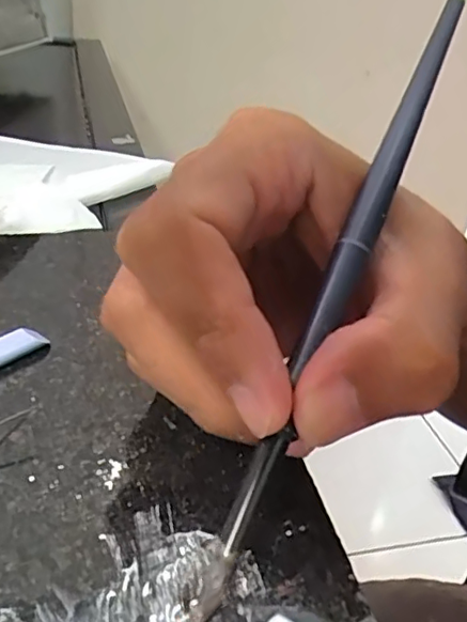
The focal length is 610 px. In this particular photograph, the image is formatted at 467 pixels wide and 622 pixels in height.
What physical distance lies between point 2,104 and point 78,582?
1.641 ft

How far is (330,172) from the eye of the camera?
14.5 centimetres

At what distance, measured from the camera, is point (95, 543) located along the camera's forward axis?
0.411 ft

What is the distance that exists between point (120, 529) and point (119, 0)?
0.825m

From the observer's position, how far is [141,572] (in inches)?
4.75

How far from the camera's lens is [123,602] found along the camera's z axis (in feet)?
0.377

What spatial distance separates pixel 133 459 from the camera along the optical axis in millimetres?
146

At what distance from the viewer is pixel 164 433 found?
155 millimetres

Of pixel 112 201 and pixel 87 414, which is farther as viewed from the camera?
pixel 112 201

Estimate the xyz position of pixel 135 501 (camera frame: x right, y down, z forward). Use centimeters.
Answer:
(-2.2, 4.2, 13.6)

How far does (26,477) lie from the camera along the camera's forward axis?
138mm

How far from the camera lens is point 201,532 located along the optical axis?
0.130 m

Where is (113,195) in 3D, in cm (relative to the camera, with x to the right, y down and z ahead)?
(-6.4, -6.2, 32.5)

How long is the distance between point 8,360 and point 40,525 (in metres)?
0.056

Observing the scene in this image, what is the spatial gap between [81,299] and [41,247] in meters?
0.041

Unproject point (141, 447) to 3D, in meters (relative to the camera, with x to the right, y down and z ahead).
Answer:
(-0.022, 0.033, 0.150)

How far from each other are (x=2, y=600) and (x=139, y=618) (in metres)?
0.025

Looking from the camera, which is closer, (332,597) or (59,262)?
(332,597)

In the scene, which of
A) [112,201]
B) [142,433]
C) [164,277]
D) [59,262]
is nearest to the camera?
[164,277]

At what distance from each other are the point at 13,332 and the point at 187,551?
0.086m

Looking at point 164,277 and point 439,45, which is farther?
point 439,45

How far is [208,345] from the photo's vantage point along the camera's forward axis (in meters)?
0.119

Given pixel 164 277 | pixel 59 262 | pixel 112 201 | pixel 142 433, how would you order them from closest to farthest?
pixel 164 277 < pixel 142 433 < pixel 59 262 < pixel 112 201
